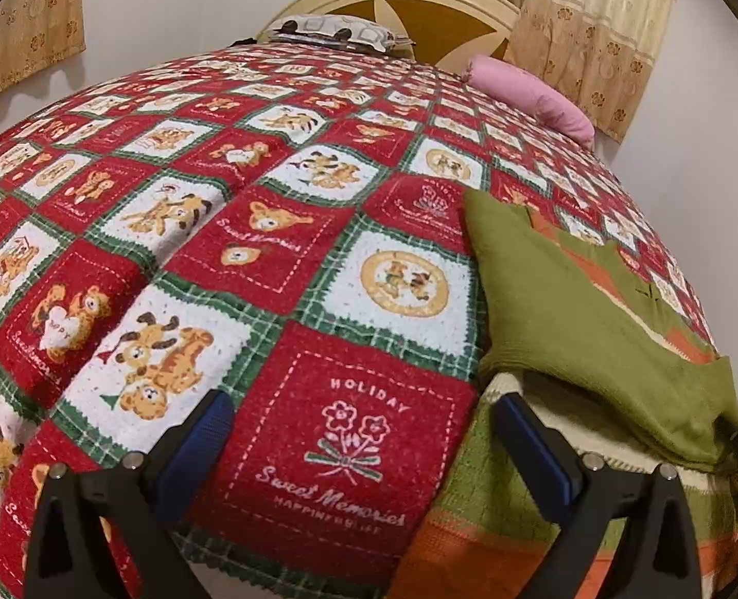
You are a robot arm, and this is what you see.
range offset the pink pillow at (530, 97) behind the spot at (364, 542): 75 cm
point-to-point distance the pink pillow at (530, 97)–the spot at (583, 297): 106 cm
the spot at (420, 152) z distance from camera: 29 cm
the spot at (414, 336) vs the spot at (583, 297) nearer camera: The spot at (414, 336)
